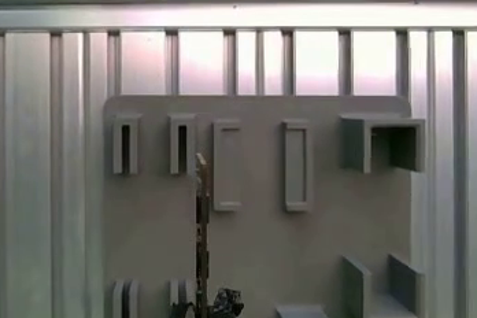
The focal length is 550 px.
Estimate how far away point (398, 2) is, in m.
0.373
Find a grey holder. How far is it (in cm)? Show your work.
Location: (396, 307)
Endpoints: (343, 293), (423, 290)
Size in the image = sqrt((423 - 343)**2 + (293 - 290)**2) = 80 px
Physical size ~ 4.8 cm
Distance = focal length * physical size / size in the image = 550 * 4.8 / 80 = 33.0 cm
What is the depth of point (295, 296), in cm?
36.3
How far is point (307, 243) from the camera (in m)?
0.363
